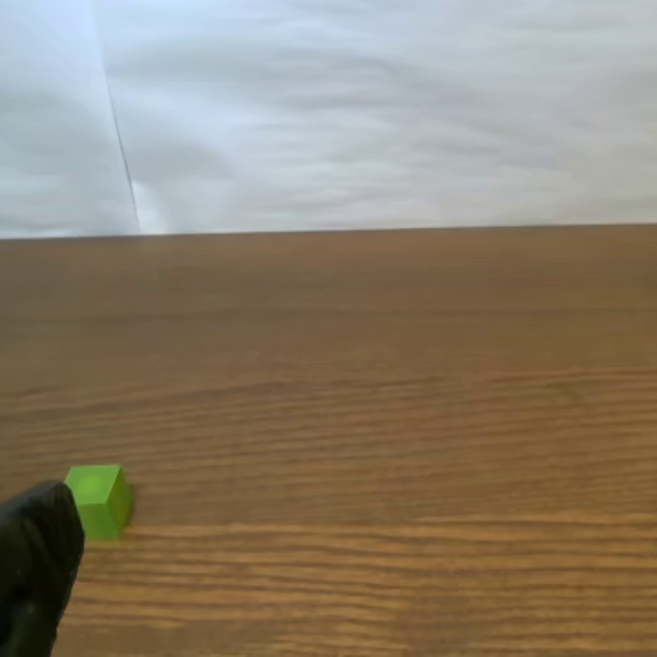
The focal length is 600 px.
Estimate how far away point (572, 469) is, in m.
0.339
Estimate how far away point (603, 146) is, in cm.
59.7
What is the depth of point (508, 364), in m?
0.429
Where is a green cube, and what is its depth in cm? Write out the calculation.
Position in the image: (97, 482)
Edge pixels: (90, 466), (118, 538)
Span in the image = √((118 − 90)² + (538 − 466)²) = 77 px
Real span ≈ 3.9 cm
Distance from the camera = focal length × real span ÷ span in the image = 600 × 3.9 ÷ 77 = 30.4 cm
